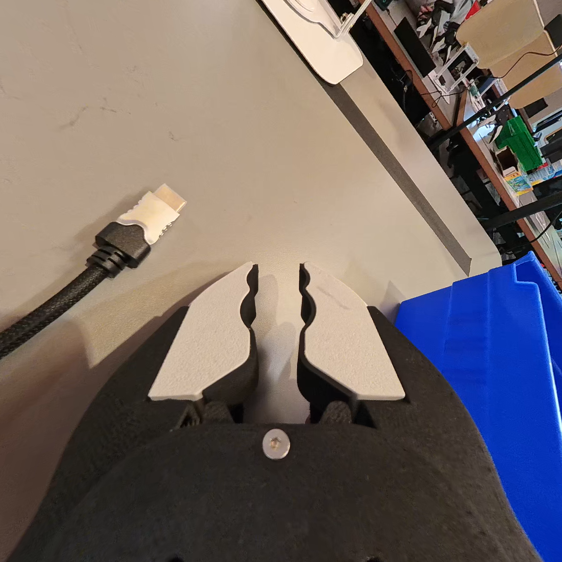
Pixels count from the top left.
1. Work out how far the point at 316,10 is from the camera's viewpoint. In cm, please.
The depth is 30.8 centimeters.
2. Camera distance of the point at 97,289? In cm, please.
Roughly 11.2 centimeters from the viewpoint.
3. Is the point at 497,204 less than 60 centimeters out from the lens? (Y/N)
N
